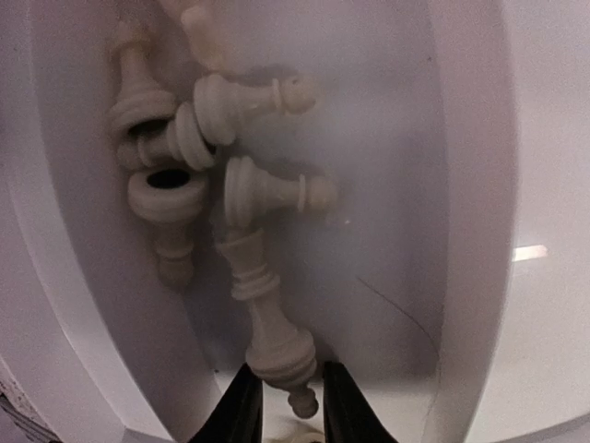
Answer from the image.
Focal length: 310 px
sensor-to-spot at pixel (340, 279) distance: 3 inches
lens-to-spot at pixel (400, 137) distance: 3 inches
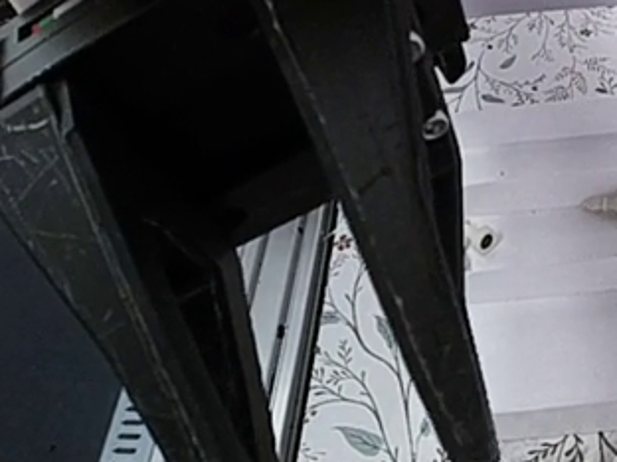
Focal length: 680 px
sensor-to-spot at pixel (228, 411) distance: 4 inches
lens-to-spot at pixel (171, 259) distance: 5 inches
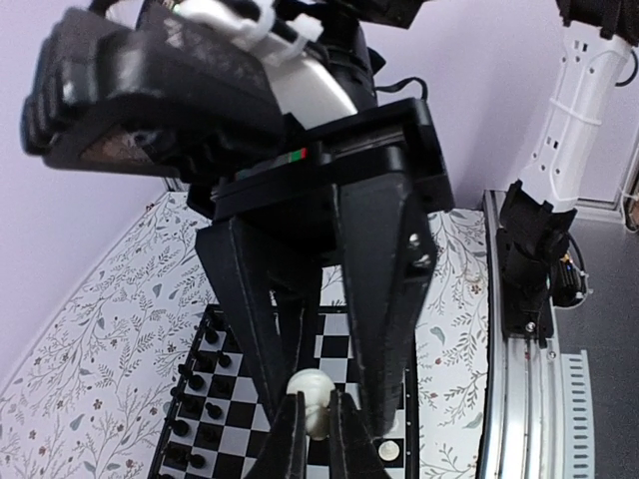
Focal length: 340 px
sensor-to-spot at pixel (195, 223) distance: 26 inches
lens-to-spot at pixel (128, 121) distance: 2 inches
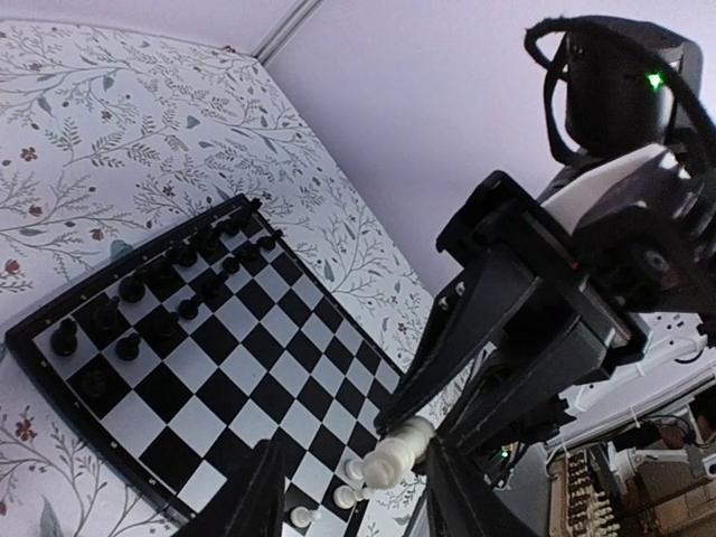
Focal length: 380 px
sensor-to-spot at pixel (285, 316) distance: 13 inches
lens-to-spot at pixel (358, 406) distance: 14 inches
